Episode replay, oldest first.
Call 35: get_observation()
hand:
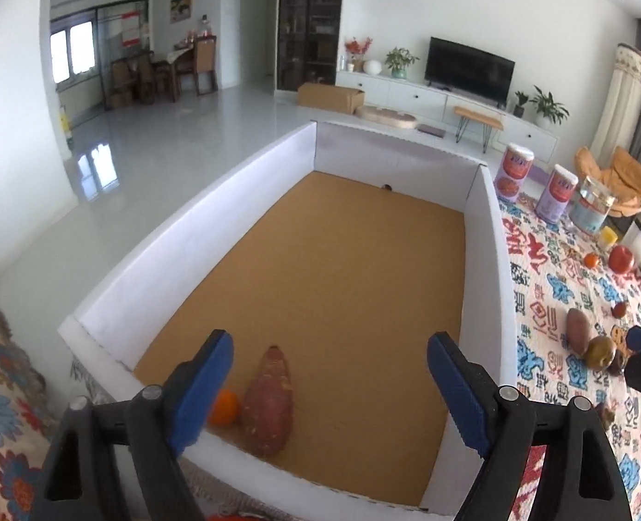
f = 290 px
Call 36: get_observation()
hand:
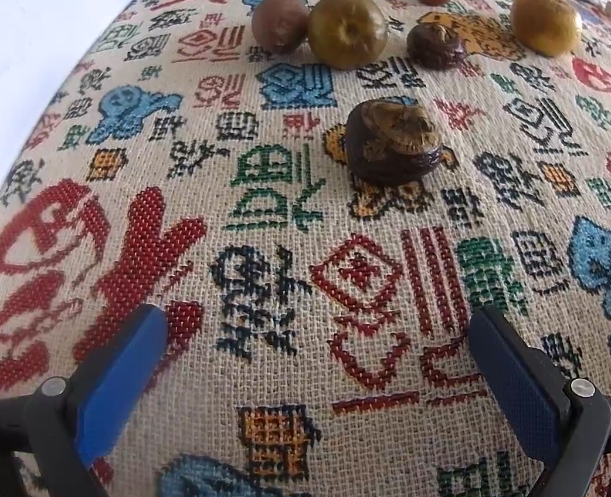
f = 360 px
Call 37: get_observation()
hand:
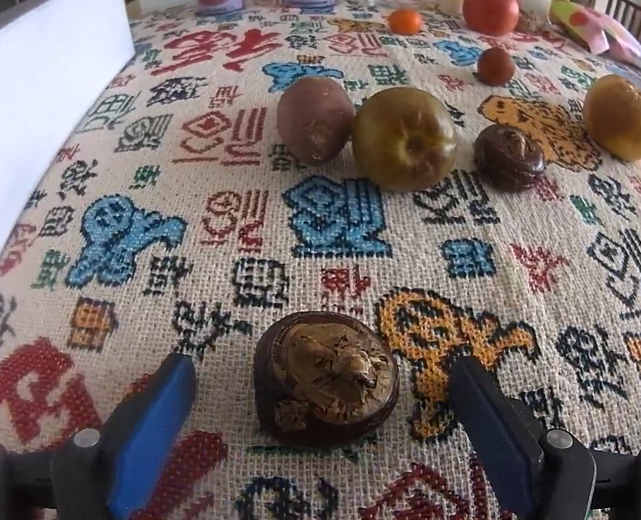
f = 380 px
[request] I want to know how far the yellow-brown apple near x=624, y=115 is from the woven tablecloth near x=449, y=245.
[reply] About 173 millimeters
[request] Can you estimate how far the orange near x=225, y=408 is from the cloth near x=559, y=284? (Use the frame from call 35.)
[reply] About 489 millimeters
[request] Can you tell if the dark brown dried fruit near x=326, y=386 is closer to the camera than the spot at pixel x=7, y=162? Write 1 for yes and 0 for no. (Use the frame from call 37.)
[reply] 1
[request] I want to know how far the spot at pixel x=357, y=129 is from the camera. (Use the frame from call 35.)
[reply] About 430 millimeters
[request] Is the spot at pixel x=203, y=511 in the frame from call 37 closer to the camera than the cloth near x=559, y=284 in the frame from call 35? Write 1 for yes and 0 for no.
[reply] 1
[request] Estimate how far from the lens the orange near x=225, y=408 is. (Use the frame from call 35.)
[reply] About 192 millimeters
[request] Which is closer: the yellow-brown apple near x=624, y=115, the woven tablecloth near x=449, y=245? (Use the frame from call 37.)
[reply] The woven tablecloth
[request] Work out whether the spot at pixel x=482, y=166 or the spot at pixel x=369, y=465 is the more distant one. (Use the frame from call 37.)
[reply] The spot at pixel x=482, y=166
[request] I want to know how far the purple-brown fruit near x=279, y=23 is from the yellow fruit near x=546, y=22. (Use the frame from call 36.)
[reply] About 211 millimeters
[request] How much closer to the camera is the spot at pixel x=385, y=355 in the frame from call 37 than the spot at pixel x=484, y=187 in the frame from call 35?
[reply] 223 millimeters
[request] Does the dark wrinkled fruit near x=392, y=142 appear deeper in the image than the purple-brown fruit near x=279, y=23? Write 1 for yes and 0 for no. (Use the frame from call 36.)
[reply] 0
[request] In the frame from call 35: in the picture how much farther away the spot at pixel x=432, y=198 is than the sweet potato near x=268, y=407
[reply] About 256 millimeters
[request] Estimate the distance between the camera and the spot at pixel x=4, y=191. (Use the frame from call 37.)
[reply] About 159 millimeters
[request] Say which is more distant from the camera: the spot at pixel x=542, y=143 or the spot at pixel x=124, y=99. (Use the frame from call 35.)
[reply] The spot at pixel x=124, y=99
